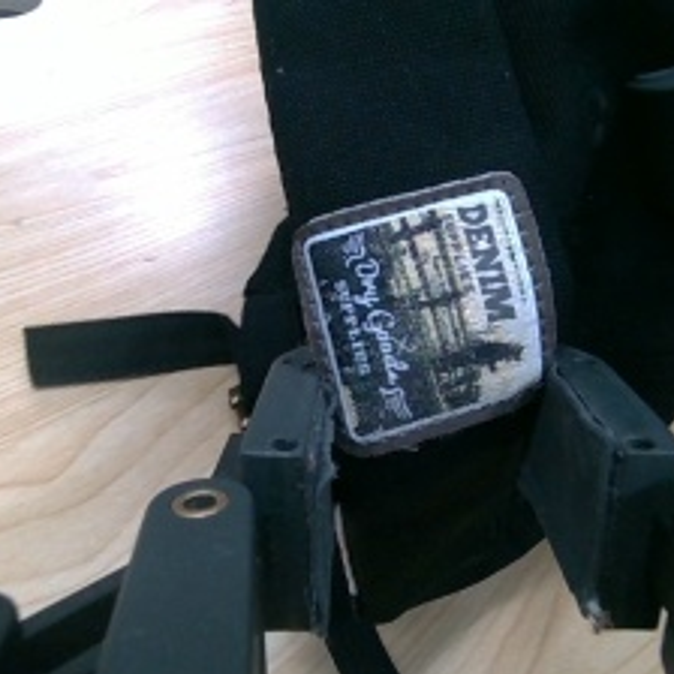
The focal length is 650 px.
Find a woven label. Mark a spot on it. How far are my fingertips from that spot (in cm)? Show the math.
Where the fingertips would meet: pixel (423, 398), depth ≈ 11.2 cm
Woven label: pixel (425, 308), depth ≈ 7.6 cm
Ahead = object depth − fingertip depth = 7.6 − 11.2 = -3.6 cm
Right of the fingertips ≈ -0.3 cm
Down from the fingertips ≈ -1.3 cm
Total distance = √(ahead² + right² + down²) = √((-3.6)² + (-0.3)² + (-1.3)²) = 3.8 cm
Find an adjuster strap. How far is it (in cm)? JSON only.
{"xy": [127, 347], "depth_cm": 19.1}
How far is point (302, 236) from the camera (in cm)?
7.7
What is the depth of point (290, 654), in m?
0.14
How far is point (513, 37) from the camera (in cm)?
8.7
